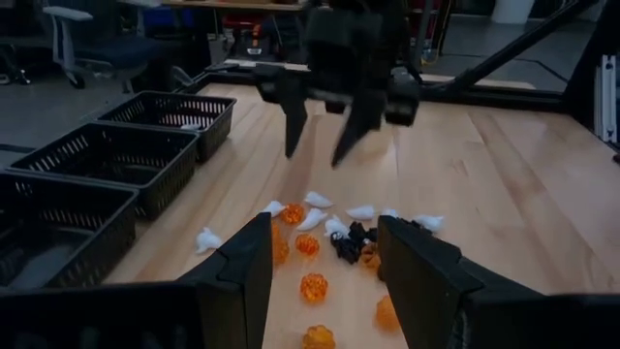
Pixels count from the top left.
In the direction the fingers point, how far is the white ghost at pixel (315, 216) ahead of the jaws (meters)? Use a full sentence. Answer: The approach depth from the fingertips to the white ghost at pixel (315, 216) is about 0.191 meters.
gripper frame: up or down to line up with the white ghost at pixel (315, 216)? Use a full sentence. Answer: For pointing at the white ghost at pixel (315, 216), the required vertical shift in the gripper's own frame is down.
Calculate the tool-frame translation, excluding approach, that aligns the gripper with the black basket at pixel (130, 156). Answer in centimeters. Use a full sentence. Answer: Aligning the claw with the black basket at pixel (130, 156) in the tool frame takes 24.6 centimeters to the left and 5.7 centimeters down.
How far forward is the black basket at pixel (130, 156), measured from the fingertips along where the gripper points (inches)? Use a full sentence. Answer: The axial distance from the jaws to the black basket at pixel (130, 156) is 11.4 inches.
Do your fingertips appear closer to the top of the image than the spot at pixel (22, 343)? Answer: Yes.
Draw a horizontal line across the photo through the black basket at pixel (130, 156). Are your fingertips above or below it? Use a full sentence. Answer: The fingertips appear below the black basket at pixel (130, 156) in the photo.
